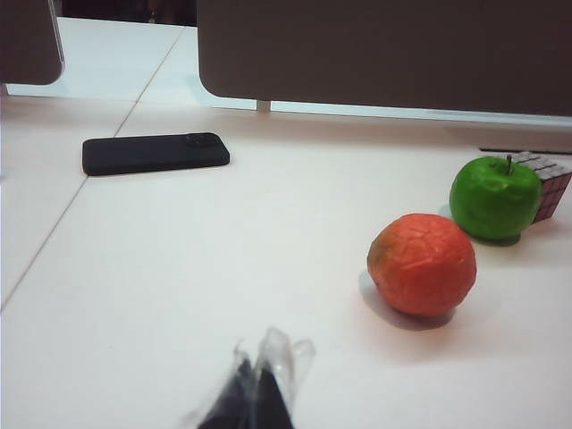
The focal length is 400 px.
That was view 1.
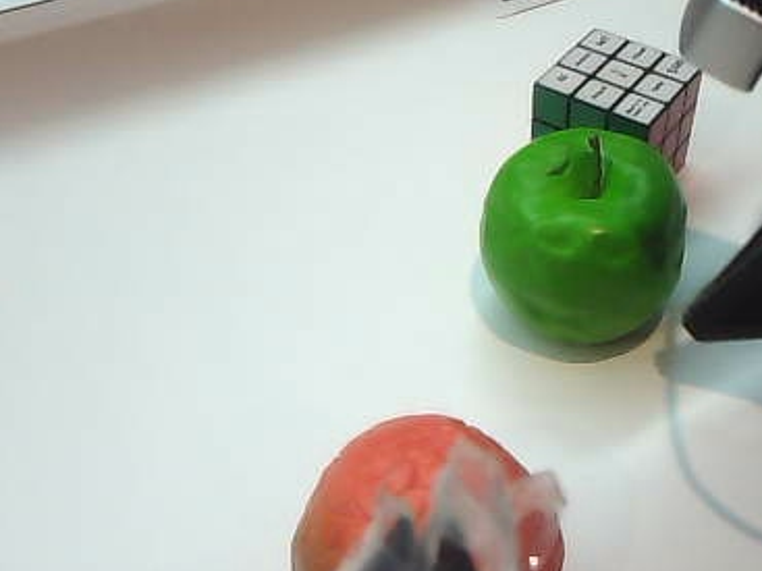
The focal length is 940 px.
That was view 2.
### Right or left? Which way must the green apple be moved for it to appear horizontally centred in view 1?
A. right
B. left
B. left

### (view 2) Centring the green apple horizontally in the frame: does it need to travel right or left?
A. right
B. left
B. left

